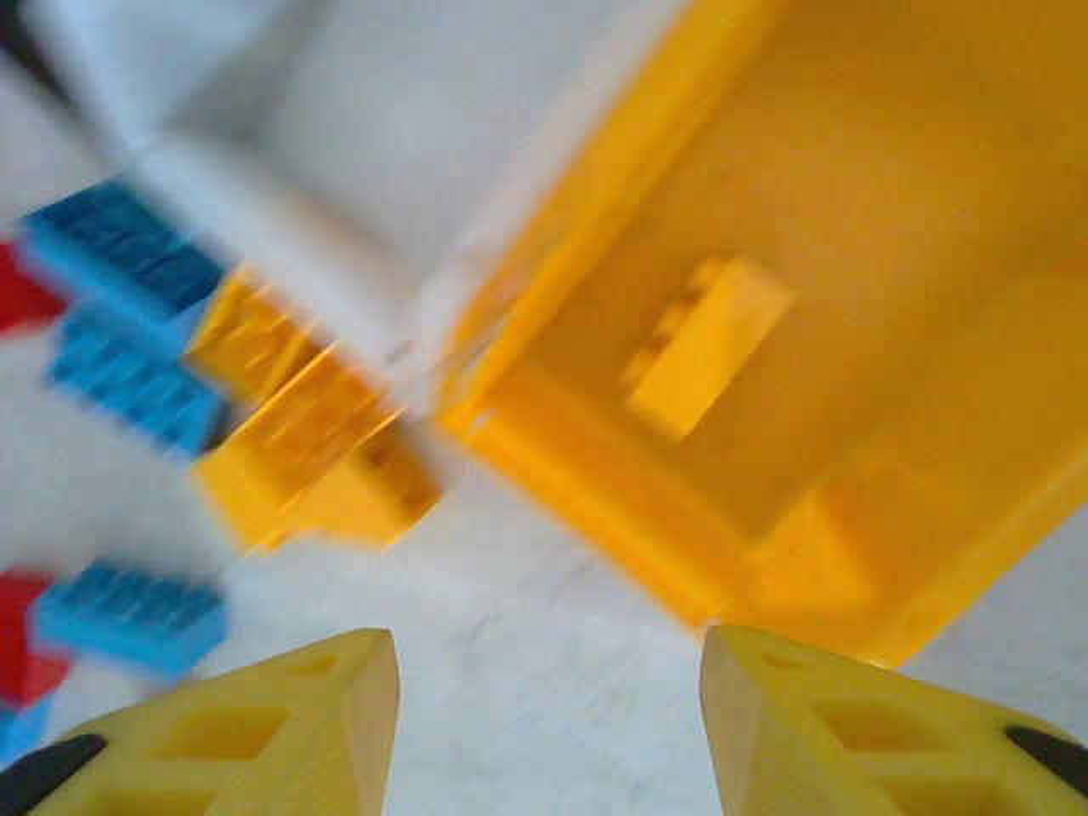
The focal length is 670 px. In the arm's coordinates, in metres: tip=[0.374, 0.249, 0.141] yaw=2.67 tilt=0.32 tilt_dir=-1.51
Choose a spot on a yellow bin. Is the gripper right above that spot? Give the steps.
Yellow bin: at (612, 512)
Where the gripper would land: (605, 461)
Gap right in the image ≈ 0.003 m
Gap up in the image ≈ -0.012 m
Image right, in the arm's axes = (cos(yaw), sin(yaw)) = (cos(2.67), sin(2.67)) = (-0.891, 0.454)
Image up, in the arm's axes = (-sin(yaw), cos(yaw)) = (-0.454, -0.891)
Move = gap right × image right + gap up × image up = 0.003 × (-0.891, 0.454) + (-0.012) × (-0.454, -0.891) = (0.003, 0.012) m
Goal = tip + move = (0.374, 0.249) + (0.003, 0.012) = (0.377, 0.261) m
Length of the move = √(0.003² + 0.012²) = 0.012 m
Lined up (within 0.02 m)? 0.012 < 0.02, so yes
